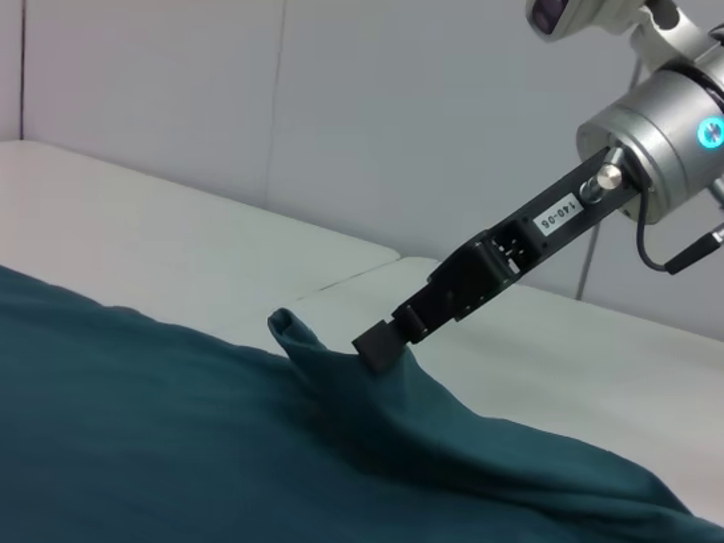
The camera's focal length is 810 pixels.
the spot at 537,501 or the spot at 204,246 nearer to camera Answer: the spot at 537,501
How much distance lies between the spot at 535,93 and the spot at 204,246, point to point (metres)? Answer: about 0.356m
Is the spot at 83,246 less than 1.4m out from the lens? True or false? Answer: true
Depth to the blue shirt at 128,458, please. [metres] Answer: about 0.411m
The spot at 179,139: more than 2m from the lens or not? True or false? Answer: false
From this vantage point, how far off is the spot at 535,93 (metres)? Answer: about 0.804m
